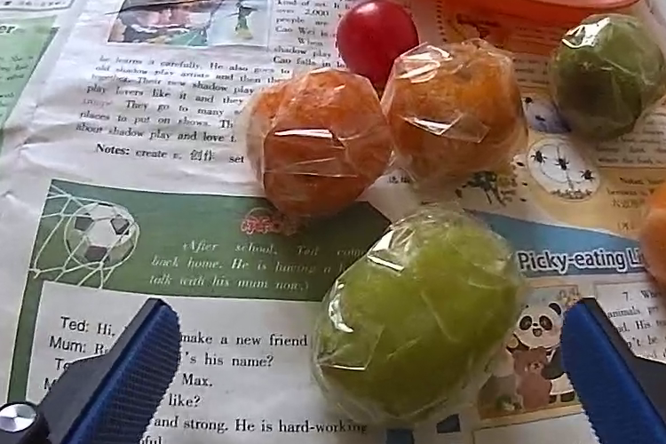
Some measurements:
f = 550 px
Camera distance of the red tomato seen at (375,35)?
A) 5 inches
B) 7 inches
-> B) 7 inches
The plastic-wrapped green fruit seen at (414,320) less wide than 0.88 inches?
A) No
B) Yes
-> A) No
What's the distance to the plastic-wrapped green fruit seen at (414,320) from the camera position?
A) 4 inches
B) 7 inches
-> A) 4 inches
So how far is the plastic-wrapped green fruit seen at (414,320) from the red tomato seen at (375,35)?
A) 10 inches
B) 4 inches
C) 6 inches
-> B) 4 inches
